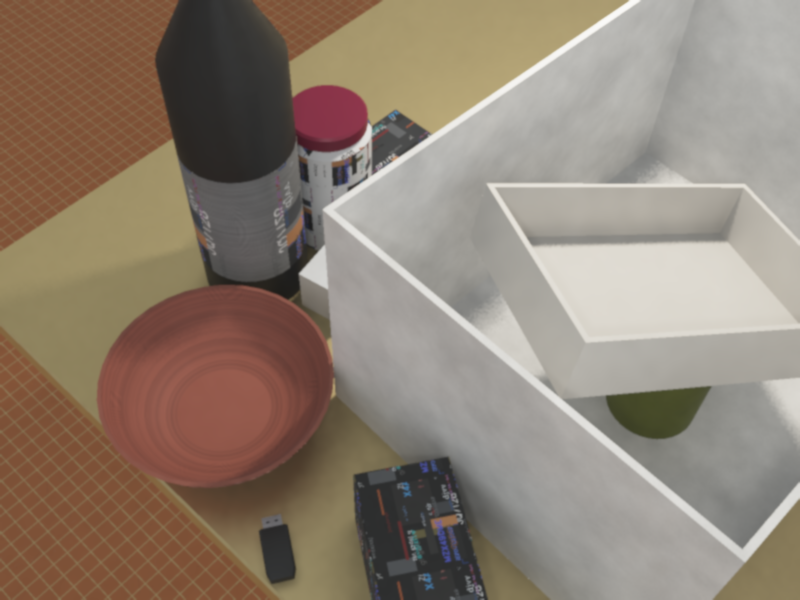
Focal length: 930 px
Give me the depth of the bowl at column 215, row 386.
Options: 154 cm | 223 cm | 74 cm | 106 cm
74 cm
depth of the tray at column 645, row 283
Options: 31 cm | 66 cm
66 cm
Report the point-to-point distance between the jar at column 330, row 150 and the tray at column 645, row 283.
Options: 15 cm | 77 cm | 45 cm | 26 cm
26 cm
depth of the jar at column 330, row 150
Options: 131 cm | 239 cm | 72 cm | 39 cm
72 cm
Give the depth of the point at column 719, row 490 relative to the camera.
Options: 115 cm | 69 cm
69 cm
